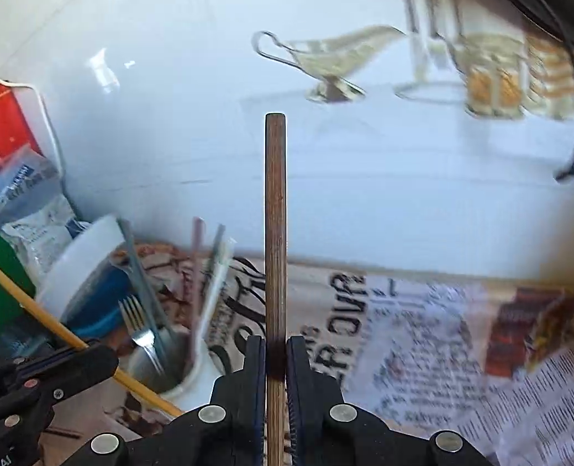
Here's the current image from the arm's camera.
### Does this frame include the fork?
Yes

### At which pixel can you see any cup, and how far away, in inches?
(190, 379), 11.1 inches

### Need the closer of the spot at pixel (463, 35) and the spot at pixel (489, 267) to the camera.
The spot at pixel (463, 35).

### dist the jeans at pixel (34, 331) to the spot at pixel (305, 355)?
I can't tell, because I don't see any jeans.

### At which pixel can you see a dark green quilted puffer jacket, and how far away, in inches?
I don't see the dark green quilted puffer jacket anywhere in the frame.

